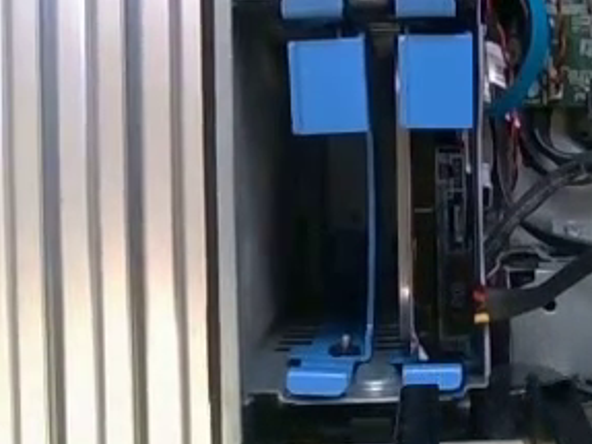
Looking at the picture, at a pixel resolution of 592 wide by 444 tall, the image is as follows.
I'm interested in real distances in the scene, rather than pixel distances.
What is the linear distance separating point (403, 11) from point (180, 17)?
186 mm

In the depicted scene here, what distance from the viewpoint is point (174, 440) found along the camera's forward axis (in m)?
0.391

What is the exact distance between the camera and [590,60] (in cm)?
34.6

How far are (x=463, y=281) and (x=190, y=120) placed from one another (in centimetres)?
19.4

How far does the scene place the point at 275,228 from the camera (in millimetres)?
297

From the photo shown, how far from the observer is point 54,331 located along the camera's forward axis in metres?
0.394

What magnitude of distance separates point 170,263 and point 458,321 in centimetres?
19.1

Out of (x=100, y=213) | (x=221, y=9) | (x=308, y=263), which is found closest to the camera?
(x=221, y=9)

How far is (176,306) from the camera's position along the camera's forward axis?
15.31 inches

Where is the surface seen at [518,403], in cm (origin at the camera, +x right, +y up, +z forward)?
(6.5, -5.3, 23.5)

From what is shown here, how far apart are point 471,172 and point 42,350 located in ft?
0.798

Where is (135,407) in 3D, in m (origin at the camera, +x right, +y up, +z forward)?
(-0.071, -0.084, 0.392)

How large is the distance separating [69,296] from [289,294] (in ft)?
0.387

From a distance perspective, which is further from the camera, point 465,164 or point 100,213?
point 100,213

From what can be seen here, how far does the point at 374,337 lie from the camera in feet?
0.866

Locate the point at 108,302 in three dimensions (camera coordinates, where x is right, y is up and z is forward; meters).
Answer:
(-0.083, -0.036, 0.391)

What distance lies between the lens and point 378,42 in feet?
0.759

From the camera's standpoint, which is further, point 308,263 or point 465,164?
point 308,263

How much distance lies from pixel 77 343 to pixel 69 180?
0.074 m

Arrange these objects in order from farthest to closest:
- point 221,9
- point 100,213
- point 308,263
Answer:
point 100,213 → point 308,263 → point 221,9

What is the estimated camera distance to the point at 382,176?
9.88 inches

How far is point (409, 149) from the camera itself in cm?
22.9
